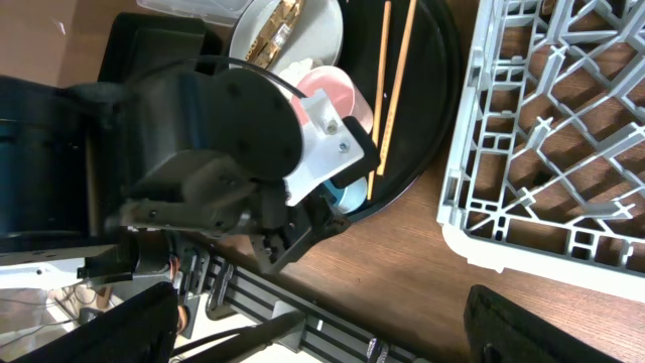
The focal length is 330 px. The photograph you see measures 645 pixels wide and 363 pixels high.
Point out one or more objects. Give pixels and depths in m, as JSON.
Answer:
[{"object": "pink cup", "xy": [335, 89], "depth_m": 0.343}]

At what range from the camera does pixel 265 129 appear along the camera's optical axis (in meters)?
0.16

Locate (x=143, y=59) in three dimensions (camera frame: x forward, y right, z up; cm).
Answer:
(62.8, -34.0, 23.3)

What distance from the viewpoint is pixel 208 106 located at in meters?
0.14

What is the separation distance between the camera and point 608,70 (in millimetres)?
289

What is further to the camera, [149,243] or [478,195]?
[149,243]

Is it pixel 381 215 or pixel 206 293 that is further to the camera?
pixel 206 293

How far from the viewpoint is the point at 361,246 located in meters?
0.39

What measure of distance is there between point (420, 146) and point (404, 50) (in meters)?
0.11

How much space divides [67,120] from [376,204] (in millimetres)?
294

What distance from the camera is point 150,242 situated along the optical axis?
471 millimetres

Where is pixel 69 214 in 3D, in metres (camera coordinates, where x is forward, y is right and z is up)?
(0.149, -0.116, -0.016)

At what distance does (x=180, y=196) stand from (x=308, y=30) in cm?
36.6

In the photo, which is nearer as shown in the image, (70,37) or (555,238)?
(555,238)

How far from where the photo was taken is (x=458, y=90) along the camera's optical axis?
34.5cm

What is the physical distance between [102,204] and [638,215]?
39.3 centimetres

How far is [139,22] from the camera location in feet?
2.02

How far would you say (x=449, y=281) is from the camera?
0.34 m
